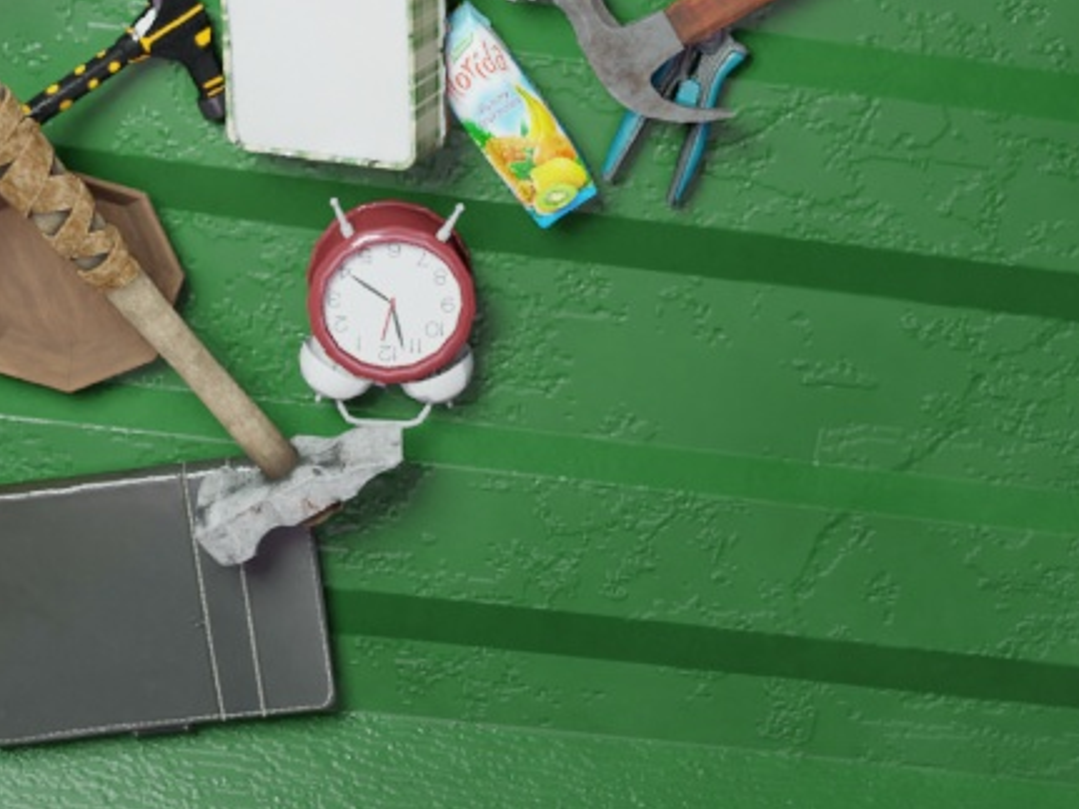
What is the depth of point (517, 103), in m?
1.217
